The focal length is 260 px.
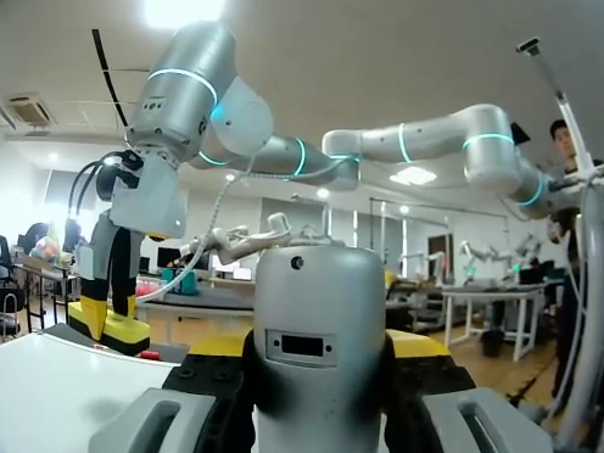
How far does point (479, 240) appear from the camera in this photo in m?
4.376

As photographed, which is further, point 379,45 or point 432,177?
point 432,177

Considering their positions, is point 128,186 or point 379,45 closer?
point 128,186

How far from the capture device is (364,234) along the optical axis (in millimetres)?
5308

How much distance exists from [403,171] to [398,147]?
12.189 feet

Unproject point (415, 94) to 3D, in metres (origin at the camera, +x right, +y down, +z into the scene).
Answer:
(1.108, -1.322, 2.141)

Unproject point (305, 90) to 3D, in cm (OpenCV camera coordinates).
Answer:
(0.9, -134.6, 231.1)

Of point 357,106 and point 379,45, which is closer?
point 379,45

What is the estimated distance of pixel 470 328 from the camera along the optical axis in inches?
115.72

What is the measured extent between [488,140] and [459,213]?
537.2 cm

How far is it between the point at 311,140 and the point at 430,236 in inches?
142.69

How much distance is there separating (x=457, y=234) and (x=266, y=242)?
4.915 meters

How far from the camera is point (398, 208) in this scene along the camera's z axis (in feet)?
16.233

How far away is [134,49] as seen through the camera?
4.961 ft

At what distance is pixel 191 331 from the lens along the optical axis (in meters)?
2.786

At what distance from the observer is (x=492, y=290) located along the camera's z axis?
2.293 meters

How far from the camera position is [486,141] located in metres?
0.399
